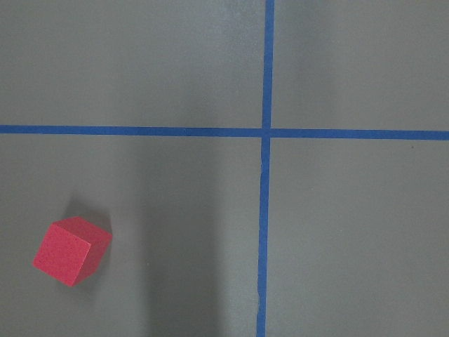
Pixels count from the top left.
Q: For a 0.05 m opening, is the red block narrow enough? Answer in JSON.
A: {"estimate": false}
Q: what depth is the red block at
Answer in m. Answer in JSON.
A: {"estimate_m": 0.335}
